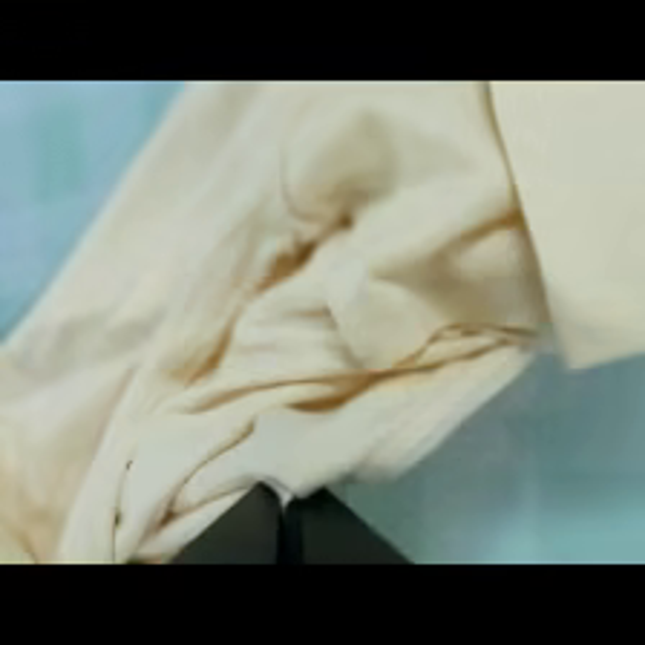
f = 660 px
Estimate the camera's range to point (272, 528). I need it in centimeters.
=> 15
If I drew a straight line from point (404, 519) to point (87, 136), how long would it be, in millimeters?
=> 218
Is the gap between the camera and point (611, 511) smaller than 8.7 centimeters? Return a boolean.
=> false
